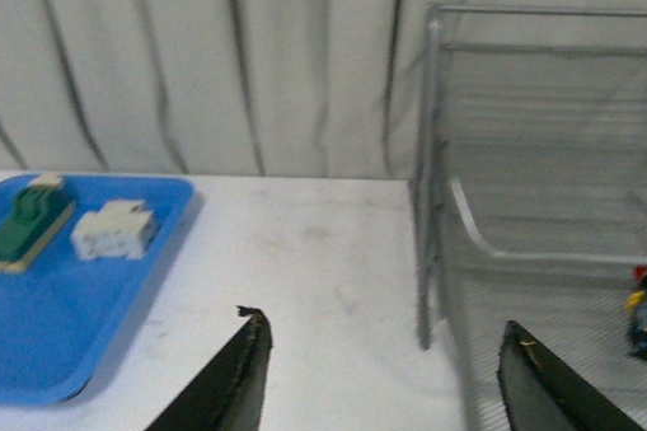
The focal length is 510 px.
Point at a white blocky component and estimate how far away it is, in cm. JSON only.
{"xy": [121, 229], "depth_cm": 54.5}
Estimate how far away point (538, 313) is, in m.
0.48
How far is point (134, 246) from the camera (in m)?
0.55
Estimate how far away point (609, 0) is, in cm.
52.3
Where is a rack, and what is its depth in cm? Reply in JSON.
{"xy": [620, 123], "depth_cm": 60.0}
